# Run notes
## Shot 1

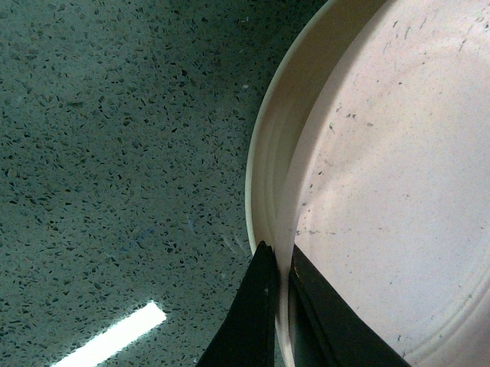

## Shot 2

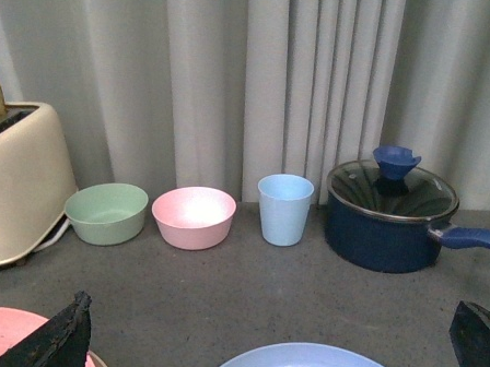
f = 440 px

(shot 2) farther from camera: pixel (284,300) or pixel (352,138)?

pixel (352,138)

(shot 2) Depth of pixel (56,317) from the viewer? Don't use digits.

nine centimetres

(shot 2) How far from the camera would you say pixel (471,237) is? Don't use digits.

forty-eight centimetres

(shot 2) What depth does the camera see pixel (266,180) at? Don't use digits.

sixty-two centimetres

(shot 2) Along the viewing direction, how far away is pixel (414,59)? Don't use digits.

sixty-two centimetres

